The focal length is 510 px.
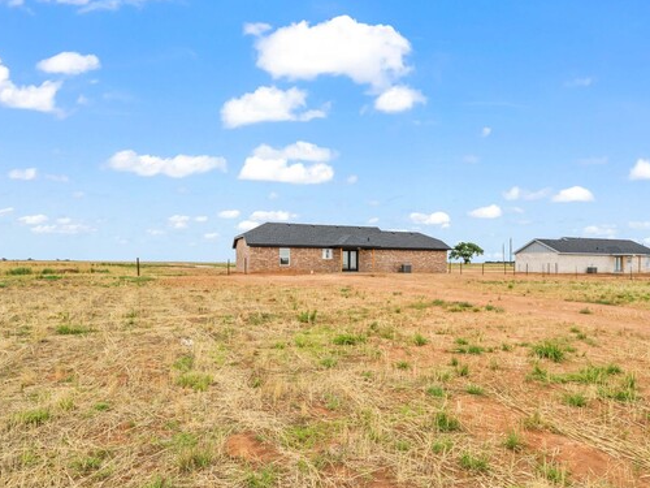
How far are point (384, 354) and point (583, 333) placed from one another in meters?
6.05

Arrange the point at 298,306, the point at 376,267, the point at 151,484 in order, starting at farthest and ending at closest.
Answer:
the point at 376,267 → the point at 298,306 → the point at 151,484

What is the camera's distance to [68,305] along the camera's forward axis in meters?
19.9

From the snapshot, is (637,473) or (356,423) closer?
(637,473)

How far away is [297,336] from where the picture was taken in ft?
42.2

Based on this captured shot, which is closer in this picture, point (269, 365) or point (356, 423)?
point (356, 423)

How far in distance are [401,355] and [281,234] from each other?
4571cm

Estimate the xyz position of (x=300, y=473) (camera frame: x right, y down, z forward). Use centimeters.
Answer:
(-24, 226, 496)

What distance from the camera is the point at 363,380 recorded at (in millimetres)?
8488

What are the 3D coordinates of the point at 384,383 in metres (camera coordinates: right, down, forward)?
(0.98, 2.31, 8.33)

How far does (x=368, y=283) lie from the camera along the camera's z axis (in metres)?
34.7

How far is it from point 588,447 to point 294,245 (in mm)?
49375

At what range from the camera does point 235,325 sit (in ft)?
48.3

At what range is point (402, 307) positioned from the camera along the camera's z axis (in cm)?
1912

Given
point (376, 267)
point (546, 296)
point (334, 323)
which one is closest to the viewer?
point (334, 323)

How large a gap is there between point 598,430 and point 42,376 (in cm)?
887

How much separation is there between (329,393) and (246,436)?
6.30 feet

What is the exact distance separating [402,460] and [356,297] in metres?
18.5

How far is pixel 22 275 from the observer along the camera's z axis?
1667 inches

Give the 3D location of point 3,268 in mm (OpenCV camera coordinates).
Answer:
(-30430, 2406, 49330)

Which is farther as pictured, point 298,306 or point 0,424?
point 298,306

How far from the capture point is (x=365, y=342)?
39.5 ft

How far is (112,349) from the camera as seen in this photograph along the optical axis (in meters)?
11.2
